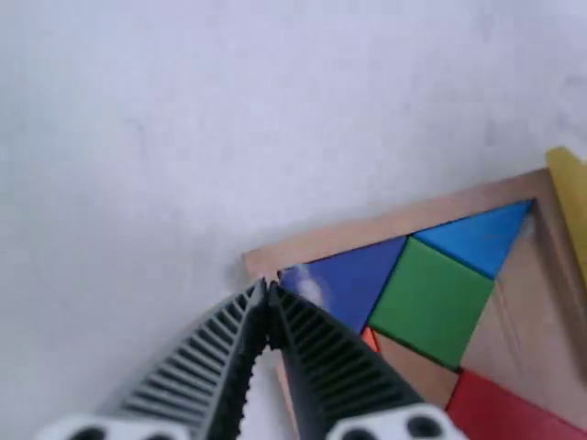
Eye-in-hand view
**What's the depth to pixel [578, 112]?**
Approx. 16 cm.

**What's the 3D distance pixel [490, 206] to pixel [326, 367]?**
Approx. 9 cm.

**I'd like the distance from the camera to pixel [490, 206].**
Approx. 15 cm.

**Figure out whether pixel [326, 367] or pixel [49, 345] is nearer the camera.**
Pixel [326, 367].

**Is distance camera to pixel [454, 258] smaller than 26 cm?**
Yes.

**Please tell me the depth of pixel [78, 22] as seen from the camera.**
Approx. 15 cm.

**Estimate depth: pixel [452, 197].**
Approx. 15 cm.

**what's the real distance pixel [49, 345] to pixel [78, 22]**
Approx. 11 cm.

